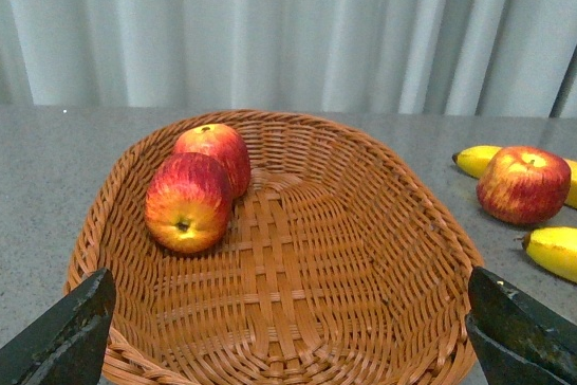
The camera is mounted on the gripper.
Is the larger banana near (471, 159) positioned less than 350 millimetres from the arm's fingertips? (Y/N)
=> N
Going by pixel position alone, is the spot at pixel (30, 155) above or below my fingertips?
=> Above
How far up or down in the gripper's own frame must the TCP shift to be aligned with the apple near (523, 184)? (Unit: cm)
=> 11.4 centimetres down
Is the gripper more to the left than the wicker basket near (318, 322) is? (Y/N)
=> Y
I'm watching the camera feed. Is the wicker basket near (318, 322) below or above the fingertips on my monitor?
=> Below
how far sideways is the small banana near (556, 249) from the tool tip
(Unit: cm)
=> 23.4 centimetres right
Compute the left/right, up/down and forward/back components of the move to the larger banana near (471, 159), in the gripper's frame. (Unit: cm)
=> 24.1 centimetres right; 13.7 centimetres down; 33.9 centimetres forward
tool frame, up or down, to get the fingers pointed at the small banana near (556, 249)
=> Down
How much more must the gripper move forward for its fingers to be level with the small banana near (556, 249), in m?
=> 0.182 metres
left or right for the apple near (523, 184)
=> Right
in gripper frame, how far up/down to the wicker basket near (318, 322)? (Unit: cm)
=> 14.0 centimetres down
